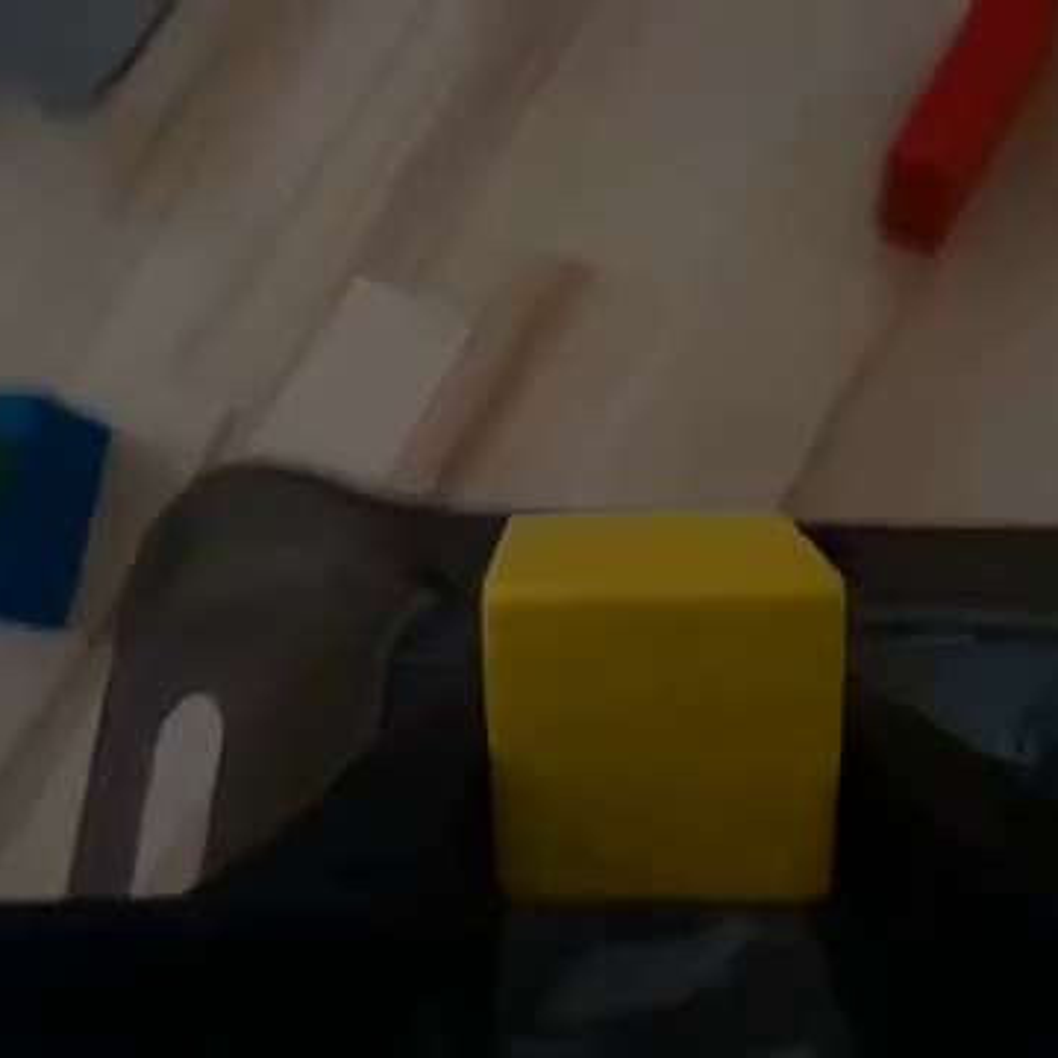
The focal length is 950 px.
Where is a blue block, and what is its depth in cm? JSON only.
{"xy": [1, 577], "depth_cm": 24.7}
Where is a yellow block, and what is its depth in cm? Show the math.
Position in the image: (665, 615)
Edge pixels: (486, 706), (841, 706)
Size in pixels = 841 - 486 = 355 px
Real size ~ 3.1 cm
Depth = focal length * real size / size in pixels = 950 * 3.1 / 355 = 8.3 cm
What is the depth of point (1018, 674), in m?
0.196
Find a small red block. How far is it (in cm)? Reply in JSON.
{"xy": [965, 107], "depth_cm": 20.2}
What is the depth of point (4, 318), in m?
0.295
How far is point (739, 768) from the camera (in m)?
0.084
